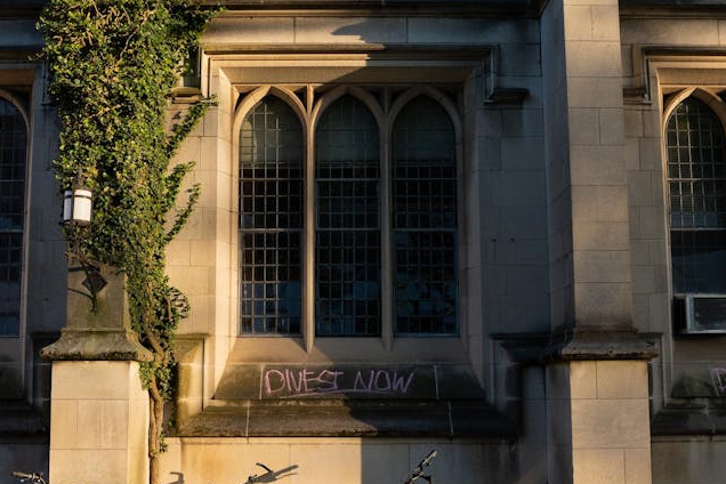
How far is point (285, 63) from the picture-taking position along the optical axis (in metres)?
9.62

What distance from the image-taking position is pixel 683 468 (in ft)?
29.2

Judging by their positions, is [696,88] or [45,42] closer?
[45,42]

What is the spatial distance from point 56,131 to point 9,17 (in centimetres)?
154

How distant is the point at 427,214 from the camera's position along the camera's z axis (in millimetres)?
9743

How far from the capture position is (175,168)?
9090mm

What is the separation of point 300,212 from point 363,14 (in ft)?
7.99

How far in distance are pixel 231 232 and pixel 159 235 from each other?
1190 millimetres

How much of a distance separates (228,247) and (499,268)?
3.15m

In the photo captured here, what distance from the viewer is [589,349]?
7.84 m

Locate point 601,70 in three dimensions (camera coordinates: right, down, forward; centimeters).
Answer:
(246, -177, 848)

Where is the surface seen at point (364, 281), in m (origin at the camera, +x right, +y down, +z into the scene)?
(0.02, 0.47, 9.59)

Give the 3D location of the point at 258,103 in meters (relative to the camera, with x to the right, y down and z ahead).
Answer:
(-1.28, -1.69, 9.97)

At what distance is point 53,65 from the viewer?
803 centimetres

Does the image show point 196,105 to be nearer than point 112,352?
No

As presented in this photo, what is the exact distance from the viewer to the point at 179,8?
909cm

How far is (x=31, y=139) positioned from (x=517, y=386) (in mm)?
6329

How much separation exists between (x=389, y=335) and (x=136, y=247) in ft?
10.1

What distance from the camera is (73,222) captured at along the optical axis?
25.1 feet

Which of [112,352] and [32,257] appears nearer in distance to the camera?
[112,352]

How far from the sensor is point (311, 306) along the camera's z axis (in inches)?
369
